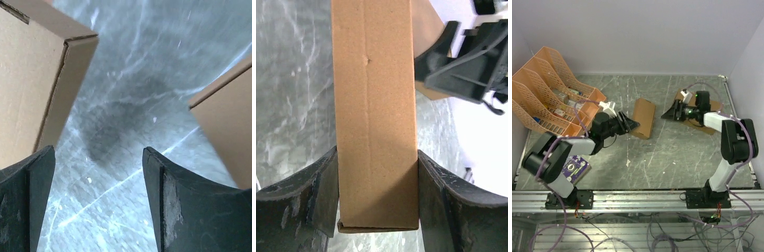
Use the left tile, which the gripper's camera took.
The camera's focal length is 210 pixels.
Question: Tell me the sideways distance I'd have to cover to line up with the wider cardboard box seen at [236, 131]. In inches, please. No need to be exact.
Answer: 3 to the right

